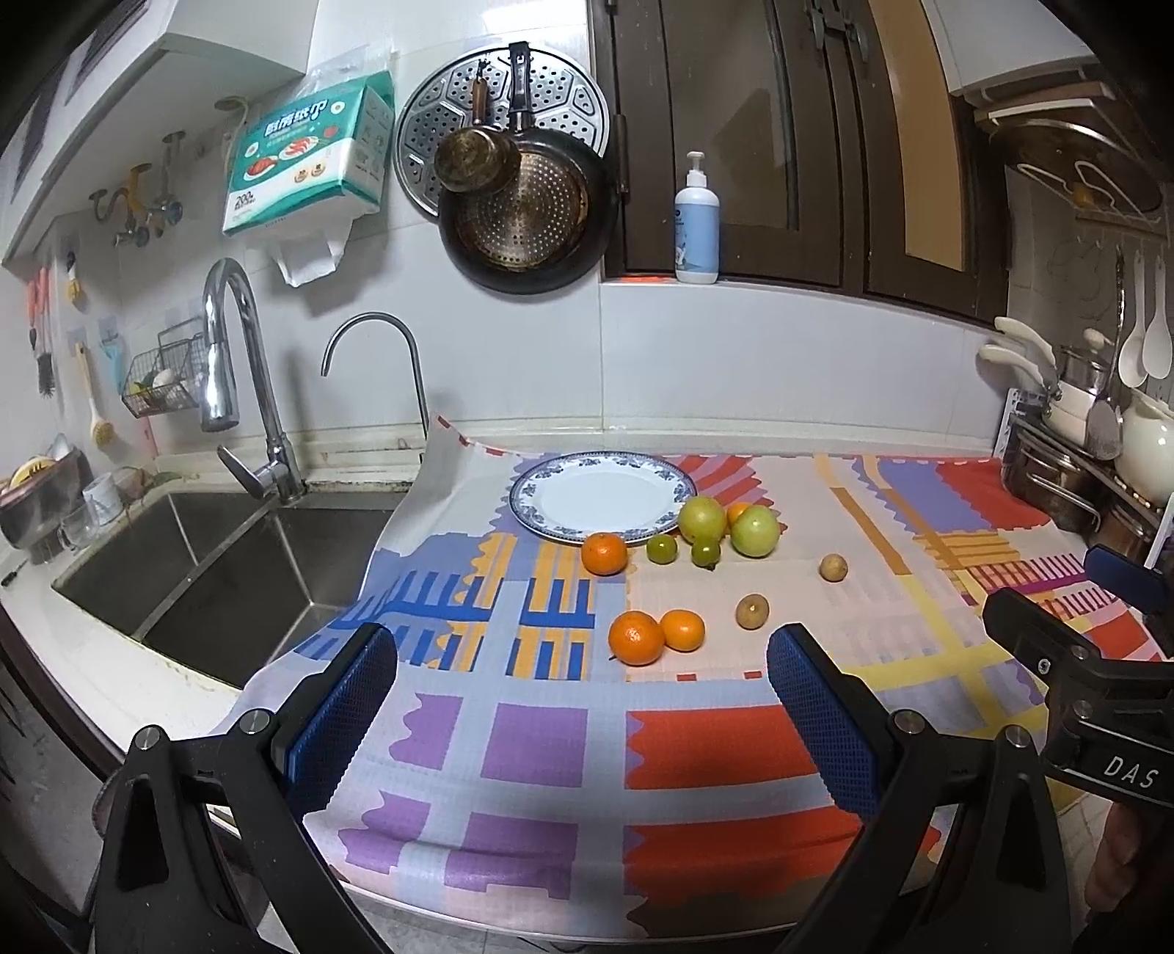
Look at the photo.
Using a camera-centered coordinate system with x right, y down, z forward, where is the tap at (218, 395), in mm?
(-371, -105, 341)
